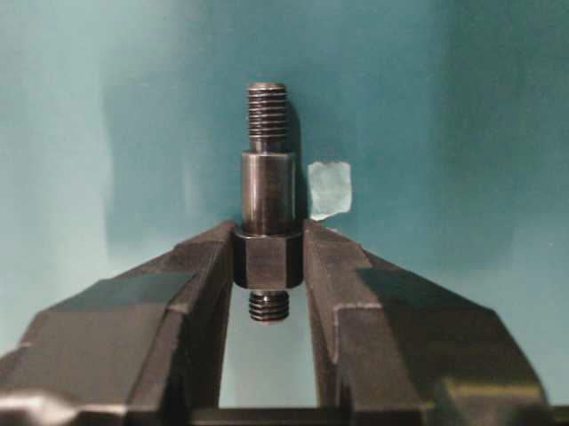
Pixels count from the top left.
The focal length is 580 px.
The shaft at (268, 200) and the spot at (241, 302): distance (centimeters)? A rough figure will do. Use a full sentence.
Answer:
The distance from the shaft at (268, 200) to the spot at (241, 302) is 4 centimeters.
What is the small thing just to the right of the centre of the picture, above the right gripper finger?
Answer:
It is a small pale patch that looks like a scrap of tape or paper on the surface.
The spot at (523, 248) — depth (centimeters)? A rough figure will do. Use a full sentence.
Answer:
From the lens, the spot at (523, 248) is about 16 centimeters away.
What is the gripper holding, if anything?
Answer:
The gripper is holding a dark metal shaft with threads at both ends.
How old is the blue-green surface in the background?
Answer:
Can't tell from the photo.
What distance is the shaft at (268, 200) from the camera at (centimeters)? A rough figure will do. Use a full sentence.
Answer:
In camera coordinates, the shaft at (268, 200) has a depth of 16 centimeters.
In this picture, how far from the camera is the spot at (241, 302) (centimeters)? A rough figure will do. Use a full sentence.
Answer:
The estimated depth of the spot at (241, 302) from the camera is 17 centimeters.
